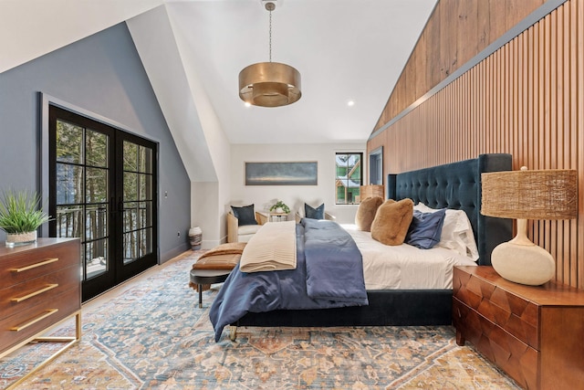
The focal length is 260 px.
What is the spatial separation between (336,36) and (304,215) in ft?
11.1

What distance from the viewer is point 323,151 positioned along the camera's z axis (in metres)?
5.78

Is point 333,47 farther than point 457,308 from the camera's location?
Yes

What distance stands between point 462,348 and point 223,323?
1699 millimetres

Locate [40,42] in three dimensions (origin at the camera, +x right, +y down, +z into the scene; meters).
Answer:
(-1.82, -1.10, 1.88)

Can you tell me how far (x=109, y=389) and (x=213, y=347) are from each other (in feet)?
2.02

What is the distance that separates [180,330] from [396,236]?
6.49 feet

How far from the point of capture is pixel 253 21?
9.68 feet

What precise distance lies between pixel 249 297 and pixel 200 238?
129 inches

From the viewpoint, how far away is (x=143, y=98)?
11.3 feet

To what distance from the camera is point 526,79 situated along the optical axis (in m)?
1.82

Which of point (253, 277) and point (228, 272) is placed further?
point (228, 272)

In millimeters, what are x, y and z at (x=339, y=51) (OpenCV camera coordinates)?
(629, -1880, 3406)

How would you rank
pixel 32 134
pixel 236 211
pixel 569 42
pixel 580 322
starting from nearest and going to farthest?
pixel 580 322
pixel 569 42
pixel 32 134
pixel 236 211

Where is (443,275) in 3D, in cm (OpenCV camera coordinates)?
(116, 61, 198)

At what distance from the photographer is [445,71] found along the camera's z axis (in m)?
2.74

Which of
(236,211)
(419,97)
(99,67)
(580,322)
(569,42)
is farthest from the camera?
(236,211)

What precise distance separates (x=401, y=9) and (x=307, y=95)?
1.70 m

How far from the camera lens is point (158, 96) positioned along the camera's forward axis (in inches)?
145

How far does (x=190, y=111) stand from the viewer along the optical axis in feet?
12.4

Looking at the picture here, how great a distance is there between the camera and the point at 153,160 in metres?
3.87

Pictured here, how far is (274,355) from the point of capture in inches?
69.7
